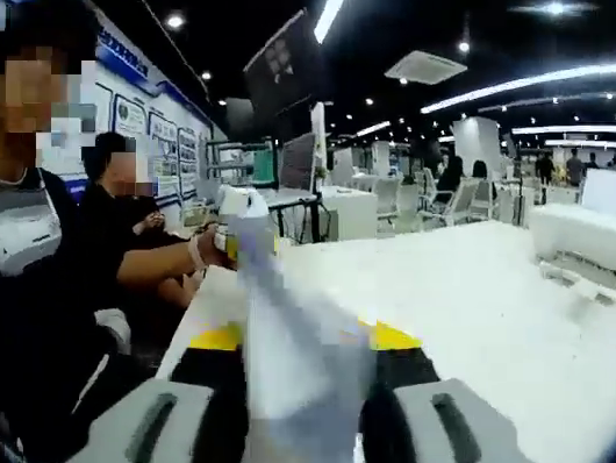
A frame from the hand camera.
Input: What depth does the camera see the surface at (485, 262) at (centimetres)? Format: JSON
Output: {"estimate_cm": 52}
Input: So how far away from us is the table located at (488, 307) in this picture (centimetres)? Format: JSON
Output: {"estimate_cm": 33}
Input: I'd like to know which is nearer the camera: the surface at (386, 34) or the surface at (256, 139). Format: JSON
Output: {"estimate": "surface at (256, 139)"}
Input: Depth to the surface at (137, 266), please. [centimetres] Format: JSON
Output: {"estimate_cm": 47}
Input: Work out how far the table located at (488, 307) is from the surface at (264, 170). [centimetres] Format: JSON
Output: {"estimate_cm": 165}
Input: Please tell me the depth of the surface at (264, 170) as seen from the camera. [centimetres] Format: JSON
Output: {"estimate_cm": 174}
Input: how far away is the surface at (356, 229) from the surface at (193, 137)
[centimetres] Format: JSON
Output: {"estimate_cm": 349}
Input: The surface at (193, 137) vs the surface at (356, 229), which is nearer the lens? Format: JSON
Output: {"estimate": "surface at (356, 229)"}
